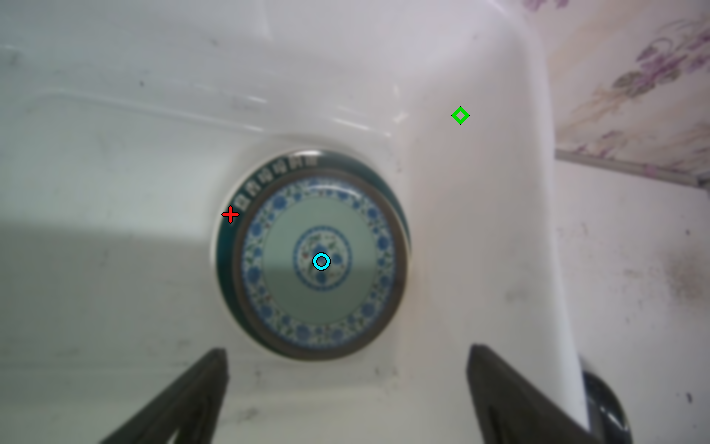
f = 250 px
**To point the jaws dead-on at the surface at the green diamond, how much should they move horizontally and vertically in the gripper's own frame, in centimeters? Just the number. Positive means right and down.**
[9.4, -6.8]

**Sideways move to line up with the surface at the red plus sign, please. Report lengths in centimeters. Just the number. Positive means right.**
-9.7

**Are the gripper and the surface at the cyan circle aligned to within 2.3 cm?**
nope

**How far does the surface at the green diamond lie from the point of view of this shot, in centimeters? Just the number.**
20.4

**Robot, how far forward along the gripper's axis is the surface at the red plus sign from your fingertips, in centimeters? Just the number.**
12.7

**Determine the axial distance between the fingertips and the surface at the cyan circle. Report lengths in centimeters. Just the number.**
12.5

